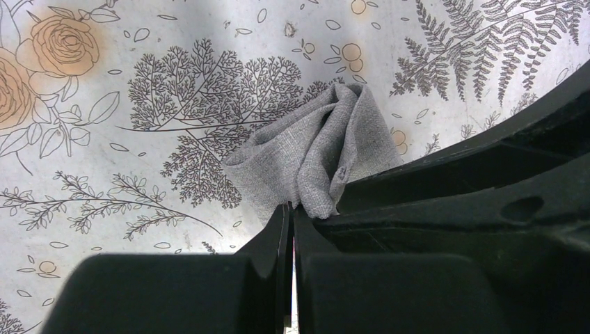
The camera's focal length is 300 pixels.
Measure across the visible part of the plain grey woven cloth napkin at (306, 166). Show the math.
Actual span ~ 8.2 cm
Edges: (248, 201), (383, 121)
Span in the image = sqrt((383 - 248)**2 + (201 - 121)**2) = 157 px
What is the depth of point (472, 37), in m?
0.182
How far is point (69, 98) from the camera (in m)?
0.143
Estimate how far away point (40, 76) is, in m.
0.138
